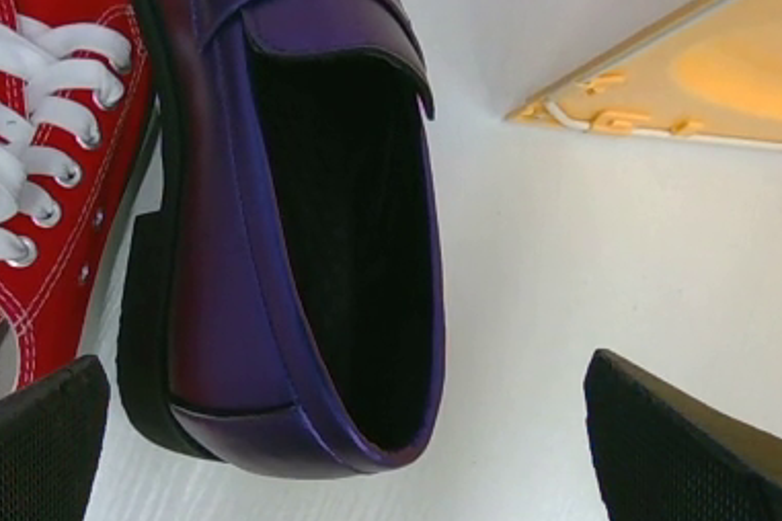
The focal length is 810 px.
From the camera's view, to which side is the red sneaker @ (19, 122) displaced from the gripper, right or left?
left
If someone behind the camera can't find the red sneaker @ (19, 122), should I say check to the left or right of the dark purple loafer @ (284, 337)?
left
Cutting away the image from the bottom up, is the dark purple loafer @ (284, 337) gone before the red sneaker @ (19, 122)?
yes
